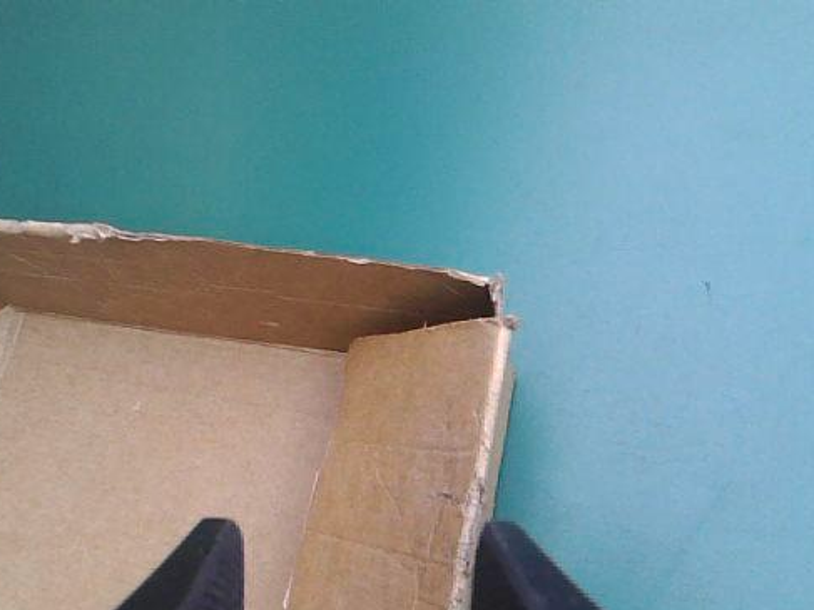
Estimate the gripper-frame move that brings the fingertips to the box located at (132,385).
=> 10.8 cm left, 8.1 cm down and 27.3 cm forward
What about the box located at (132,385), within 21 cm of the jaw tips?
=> Nope
